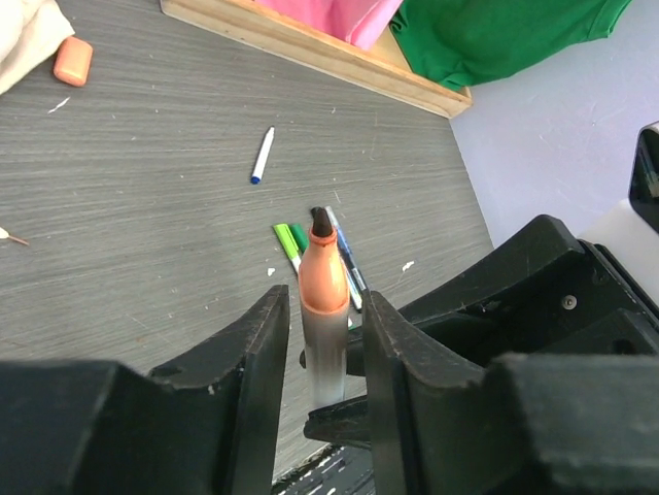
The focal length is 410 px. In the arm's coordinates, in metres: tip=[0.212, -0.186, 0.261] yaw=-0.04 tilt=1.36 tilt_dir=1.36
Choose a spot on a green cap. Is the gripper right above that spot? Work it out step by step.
Green cap: at (282, 231)
Spot straight below the gripper: (130, 365)
Gap right in the picture ≈ 0.125 m
Gap up in the picture ≈ 0.154 m
Picture right, in the arm's axes = (cos(yaw), sin(yaw)) = (cos(-0.04), sin(-0.04)) = (0.999, -0.040)
Picture up, in the arm's axes = (-sin(yaw), cos(yaw)) = (0.040, 0.999)
Move = gap right × picture right + gap up × picture up = 0.125 × (0.999, -0.040) + 0.154 × (0.040, 0.999) = (0.131, 0.149) m
New position = tip + move = (0.212, -0.186) + (0.131, 0.149) = (0.343, -0.037) m
Distance to move = √(0.131² + 0.149²) = 0.198 m
Lined up (within 0.02 m)? 0.198 ≥ 0.02, so no
